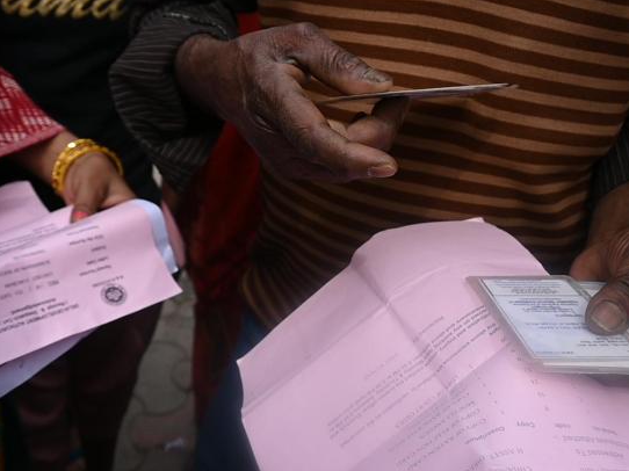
Question: Looking at this picture, how long is the gold bracelet? Tell me briefly.
Answer: 61 millimetres end to end.

Question: Who's closer to the camera, the pink document at 53,277 or the gold bracelet? Tell me briefly.
Answer: The pink document is nearer.

